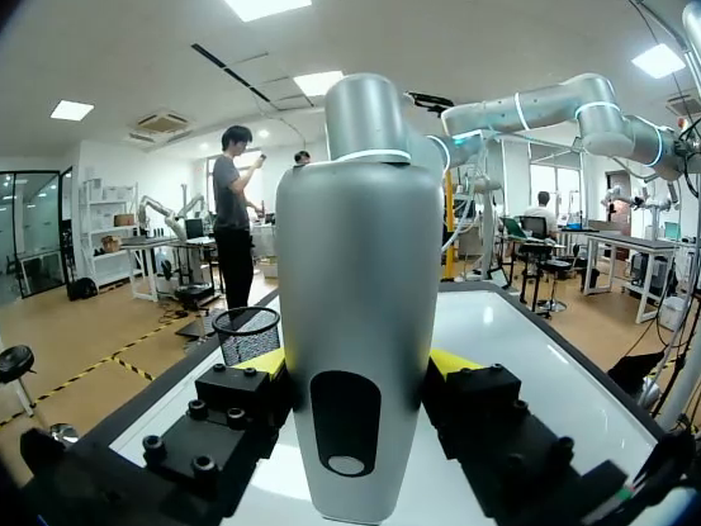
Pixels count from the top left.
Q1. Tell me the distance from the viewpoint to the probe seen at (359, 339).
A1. Approx. 0.08 m

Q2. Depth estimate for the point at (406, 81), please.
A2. Approx. 2.81 m

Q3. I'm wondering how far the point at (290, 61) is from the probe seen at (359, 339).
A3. Approx. 3.11 m

